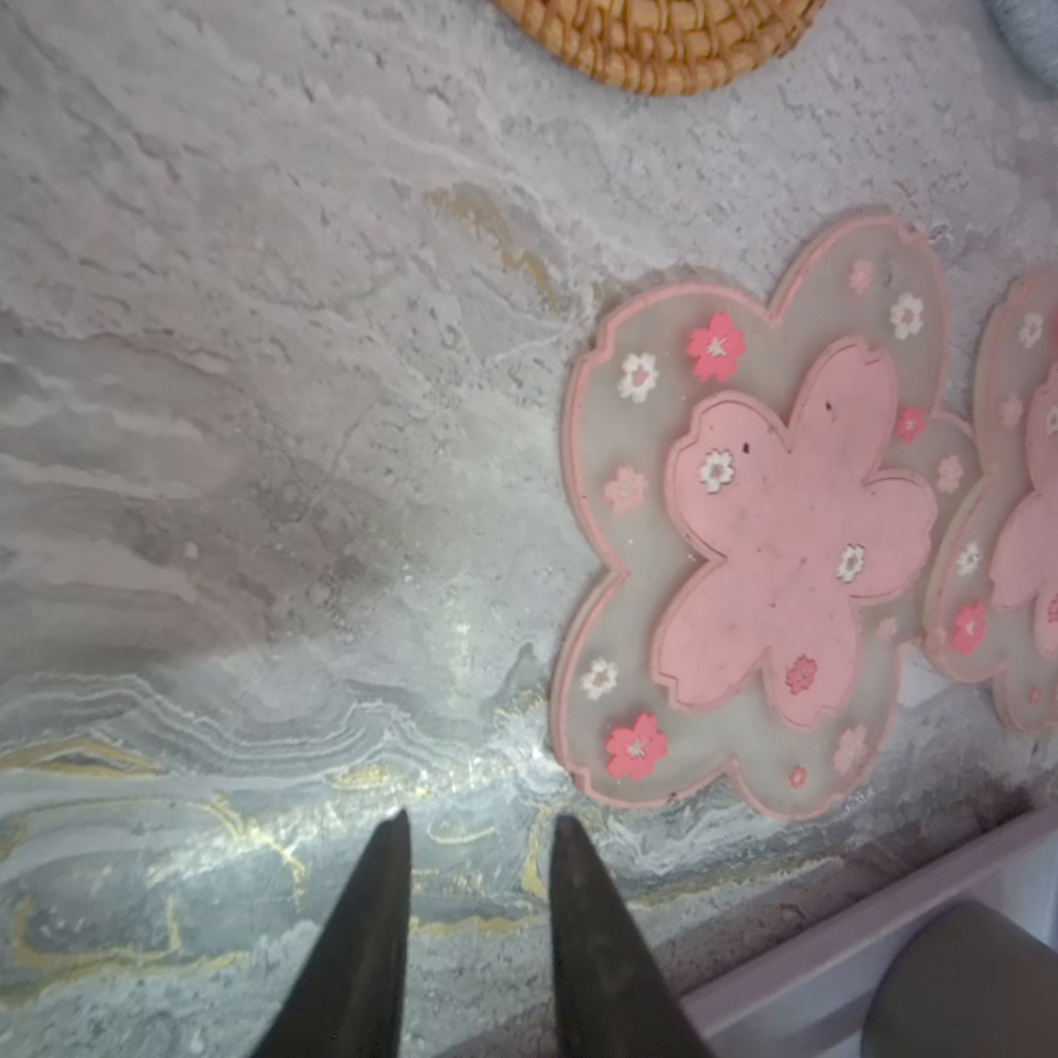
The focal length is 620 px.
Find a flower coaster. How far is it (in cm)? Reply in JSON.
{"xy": [767, 457], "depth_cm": 15.4}
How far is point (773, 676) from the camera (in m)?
0.17
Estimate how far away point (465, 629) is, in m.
0.13
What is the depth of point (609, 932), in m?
0.07
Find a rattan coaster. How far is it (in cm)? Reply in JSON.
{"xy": [663, 24], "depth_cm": 12.0}
